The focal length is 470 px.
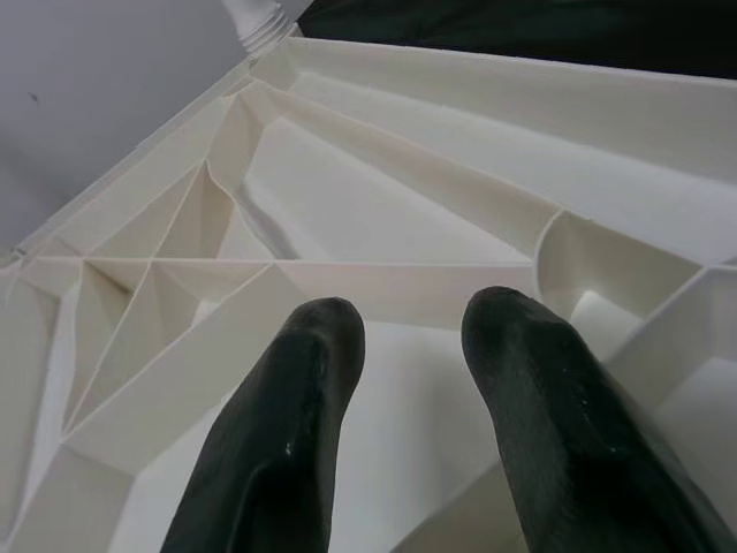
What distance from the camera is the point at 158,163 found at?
15.95 inches

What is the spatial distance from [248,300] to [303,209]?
8.9 cm

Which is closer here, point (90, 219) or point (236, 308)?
point (236, 308)

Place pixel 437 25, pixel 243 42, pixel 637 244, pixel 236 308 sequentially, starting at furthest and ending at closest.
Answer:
pixel 243 42
pixel 437 25
pixel 236 308
pixel 637 244

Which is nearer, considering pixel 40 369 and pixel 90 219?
pixel 40 369

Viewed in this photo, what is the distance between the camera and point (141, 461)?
0.194 meters

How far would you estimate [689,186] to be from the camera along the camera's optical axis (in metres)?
0.141

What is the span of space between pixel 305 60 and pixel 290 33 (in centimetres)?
3.8

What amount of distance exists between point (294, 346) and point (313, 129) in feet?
0.874

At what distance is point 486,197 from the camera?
166 millimetres

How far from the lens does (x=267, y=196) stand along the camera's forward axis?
29.8 cm

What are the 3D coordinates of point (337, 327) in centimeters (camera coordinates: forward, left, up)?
(8.7, 0.6, -1.0)

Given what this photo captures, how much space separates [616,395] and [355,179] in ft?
0.681

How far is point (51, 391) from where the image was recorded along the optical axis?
0.872 ft

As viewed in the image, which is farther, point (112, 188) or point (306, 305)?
point (112, 188)

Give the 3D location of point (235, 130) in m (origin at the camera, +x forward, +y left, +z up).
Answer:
(0.357, 0.105, 0.111)

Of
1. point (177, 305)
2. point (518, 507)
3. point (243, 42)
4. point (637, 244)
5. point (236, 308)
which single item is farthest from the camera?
point (243, 42)

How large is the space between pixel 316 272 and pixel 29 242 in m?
0.370

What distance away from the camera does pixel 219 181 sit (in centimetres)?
31.7

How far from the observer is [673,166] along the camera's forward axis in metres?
0.147

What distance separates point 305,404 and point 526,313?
40 mm

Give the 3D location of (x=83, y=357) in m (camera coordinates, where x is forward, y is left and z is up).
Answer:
(0.238, 0.148, -0.042)

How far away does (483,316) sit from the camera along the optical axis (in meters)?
0.091
